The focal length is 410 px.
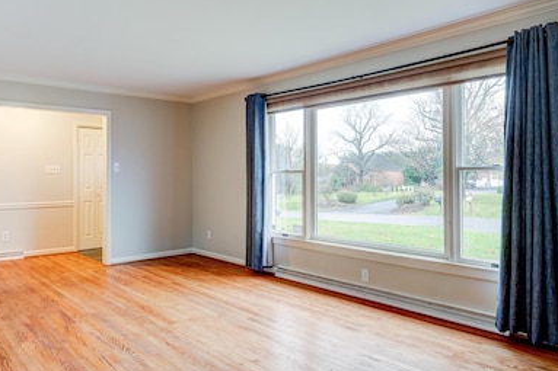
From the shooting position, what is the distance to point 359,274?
15.0 ft

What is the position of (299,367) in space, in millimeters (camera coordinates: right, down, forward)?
(114, 1206, 2843)

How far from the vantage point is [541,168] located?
331cm

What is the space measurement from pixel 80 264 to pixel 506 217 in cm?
516

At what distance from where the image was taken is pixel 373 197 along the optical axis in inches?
179

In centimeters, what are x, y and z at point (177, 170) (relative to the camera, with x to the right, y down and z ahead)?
(-165, -24, 646)

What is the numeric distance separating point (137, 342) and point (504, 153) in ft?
10.4

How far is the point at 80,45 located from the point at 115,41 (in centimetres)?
39

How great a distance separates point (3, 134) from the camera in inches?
229

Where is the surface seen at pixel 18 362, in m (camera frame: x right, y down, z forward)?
(-1.78, 1.22, 2.62)

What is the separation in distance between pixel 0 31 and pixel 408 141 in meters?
3.90

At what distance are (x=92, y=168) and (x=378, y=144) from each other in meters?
4.81

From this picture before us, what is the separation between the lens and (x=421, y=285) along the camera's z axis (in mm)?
4108

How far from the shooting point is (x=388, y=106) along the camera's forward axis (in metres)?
4.45

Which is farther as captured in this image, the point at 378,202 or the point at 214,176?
the point at 214,176

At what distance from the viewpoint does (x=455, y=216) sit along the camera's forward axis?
12.9ft

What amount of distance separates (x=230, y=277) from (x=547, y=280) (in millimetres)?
3170

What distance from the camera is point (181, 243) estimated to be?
6.56 meters

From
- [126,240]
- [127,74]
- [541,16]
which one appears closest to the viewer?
[541,16]

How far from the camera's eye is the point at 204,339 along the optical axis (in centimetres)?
321

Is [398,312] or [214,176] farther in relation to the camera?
[214,176]

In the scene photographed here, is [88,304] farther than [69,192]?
No

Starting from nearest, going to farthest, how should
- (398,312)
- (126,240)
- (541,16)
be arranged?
(541,16), (398,312), (126,240)
